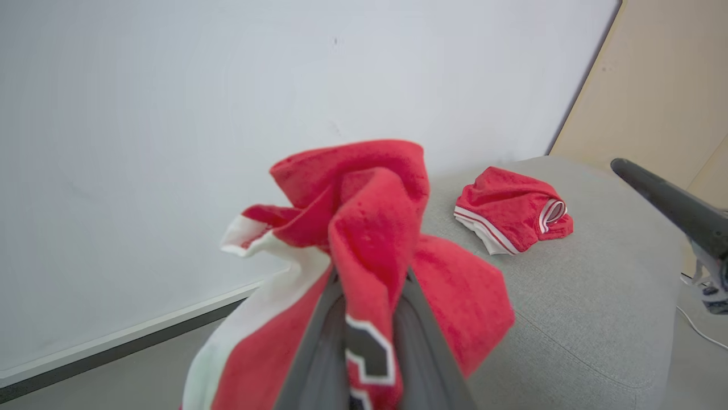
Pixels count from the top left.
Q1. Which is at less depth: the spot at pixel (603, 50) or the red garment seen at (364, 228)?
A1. the red garment seen at (364, 228)

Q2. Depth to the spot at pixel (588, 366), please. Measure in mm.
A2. approx. 333 mm

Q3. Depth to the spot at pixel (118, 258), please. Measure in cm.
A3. approx. 44.2 cm

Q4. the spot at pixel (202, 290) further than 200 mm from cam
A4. yes

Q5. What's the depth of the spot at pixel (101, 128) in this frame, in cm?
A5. approx. 35.1 cm

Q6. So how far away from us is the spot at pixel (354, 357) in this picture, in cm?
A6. approx. 6.2 cm

